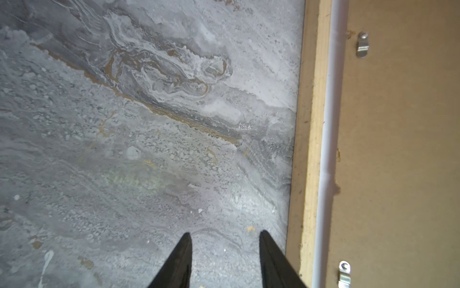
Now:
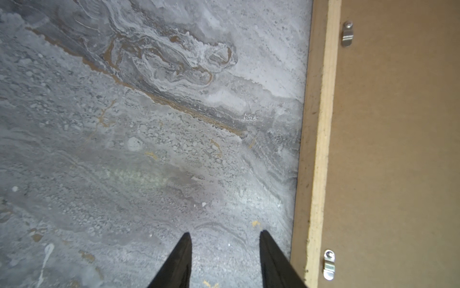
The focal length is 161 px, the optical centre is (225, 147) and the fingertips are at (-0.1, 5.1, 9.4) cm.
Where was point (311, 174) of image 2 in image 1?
[303, 181]
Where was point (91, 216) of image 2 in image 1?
[90, 223]
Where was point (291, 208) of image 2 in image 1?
[285, 213]
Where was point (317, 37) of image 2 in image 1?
[308, 50]
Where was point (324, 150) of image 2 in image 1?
[316, 158]
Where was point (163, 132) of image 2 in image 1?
[160, 141]
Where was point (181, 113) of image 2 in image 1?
[178, 123]
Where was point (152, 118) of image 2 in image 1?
[150, 128]
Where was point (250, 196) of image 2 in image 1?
[245, 202]
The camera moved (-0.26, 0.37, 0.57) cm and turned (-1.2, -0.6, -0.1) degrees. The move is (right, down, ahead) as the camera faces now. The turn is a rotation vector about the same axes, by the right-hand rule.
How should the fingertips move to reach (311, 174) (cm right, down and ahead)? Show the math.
In image 1: (303, 181)
Lens distortion: small
With the camera's turn undone = (303, 181) rotated by (1.2, 0.6, 0.1) degrees = (305, 178)
Shift in x = 305 - 311 = -6 px, too small to triangulate
Depth by eye ≈ 14.5 cm
Right of the camera ≈ 7.7 cm
Down from the camera ≈ 2.2 cm
From the fingertips = (right, down, depth) - fingertips = (7.7, 2.2, 14.5) - (-0.1, 5.1, 9.4) = (7.8, -2.9, 5.1) cm
Would closing now pinch that exact spot? no
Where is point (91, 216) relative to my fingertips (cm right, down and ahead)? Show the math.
In image 1: (90, 223)
Lens distortion: small
With the camera's turn undone = (90, 223) rotated by (1.2, 0.6, 0.1) degrees = (94, 218)
Shift in x = 94 - 91 = 3 px, too small to triangulate
Depth by eye ≈ 11.7 cm
Right of the camera ≈ -9.8 cm
Down from the camera ≈ 4.7 cm
From the fingertips = (right, down, depth) - fingertips = (-9.8, 4.7, 11.7) - (-0.1, 5.1, 9.4) = (-9.7, -0.4, 2.3) cm
Would closing now pinch that exact spot? no
